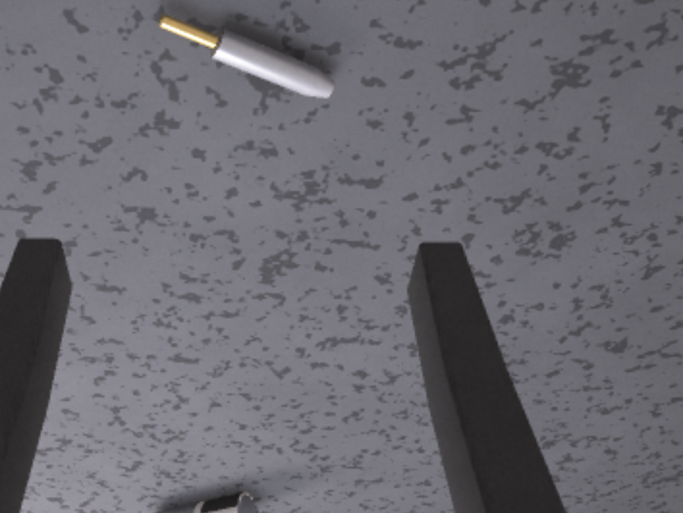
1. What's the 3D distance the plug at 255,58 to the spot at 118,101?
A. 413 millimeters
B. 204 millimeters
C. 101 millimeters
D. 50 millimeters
D
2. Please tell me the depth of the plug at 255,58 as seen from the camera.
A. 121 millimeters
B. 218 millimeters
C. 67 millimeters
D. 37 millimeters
B
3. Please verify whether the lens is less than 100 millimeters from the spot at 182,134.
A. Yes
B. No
B
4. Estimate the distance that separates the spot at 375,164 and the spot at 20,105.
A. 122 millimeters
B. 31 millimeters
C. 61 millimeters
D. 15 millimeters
A
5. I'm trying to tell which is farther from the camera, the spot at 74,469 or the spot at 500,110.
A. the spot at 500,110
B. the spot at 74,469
B
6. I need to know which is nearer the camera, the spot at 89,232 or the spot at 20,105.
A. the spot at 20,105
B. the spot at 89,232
A
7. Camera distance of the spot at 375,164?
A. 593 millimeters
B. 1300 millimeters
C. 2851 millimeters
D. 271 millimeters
D
